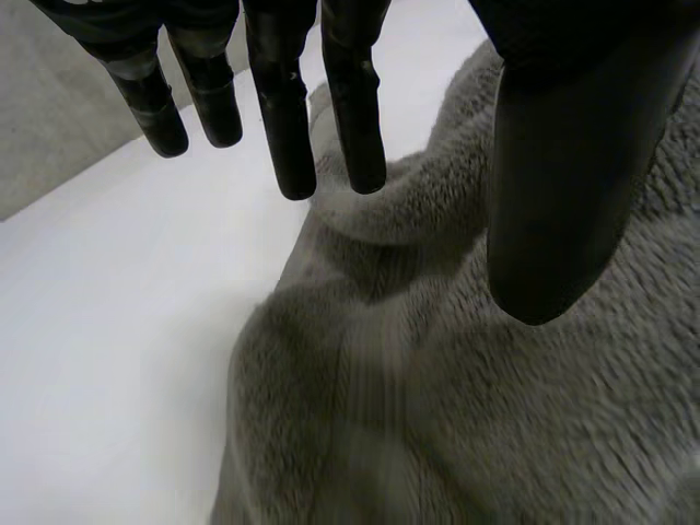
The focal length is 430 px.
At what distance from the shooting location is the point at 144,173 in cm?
52.4

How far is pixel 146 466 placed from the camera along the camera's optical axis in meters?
0.221

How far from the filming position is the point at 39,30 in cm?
57.1

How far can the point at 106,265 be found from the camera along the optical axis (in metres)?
0.378

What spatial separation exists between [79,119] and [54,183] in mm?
100

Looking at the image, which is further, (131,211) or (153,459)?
(131,211)

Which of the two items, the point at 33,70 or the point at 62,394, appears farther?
the point at 33,70

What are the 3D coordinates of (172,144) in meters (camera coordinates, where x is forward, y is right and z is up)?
(0.149, -0.062, 0.042)

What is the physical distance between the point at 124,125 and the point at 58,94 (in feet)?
0.304

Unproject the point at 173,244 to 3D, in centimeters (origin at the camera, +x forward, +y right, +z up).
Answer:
(36.5, -15.1, 1.9)

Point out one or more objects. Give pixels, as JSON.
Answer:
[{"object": "towel", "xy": [459, 384]}]

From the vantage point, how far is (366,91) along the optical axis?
5.19 inches

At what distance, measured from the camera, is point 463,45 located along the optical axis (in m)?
0.483

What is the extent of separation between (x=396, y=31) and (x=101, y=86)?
448mm

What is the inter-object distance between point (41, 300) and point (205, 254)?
16.3 cm

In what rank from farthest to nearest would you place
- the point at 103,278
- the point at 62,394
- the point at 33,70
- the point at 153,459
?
1. the point at 33,70
2. the point at 103,278
3. the point at 62,394
4. the point at 153,459

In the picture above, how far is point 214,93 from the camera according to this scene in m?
0.139

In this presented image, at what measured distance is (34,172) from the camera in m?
0.600
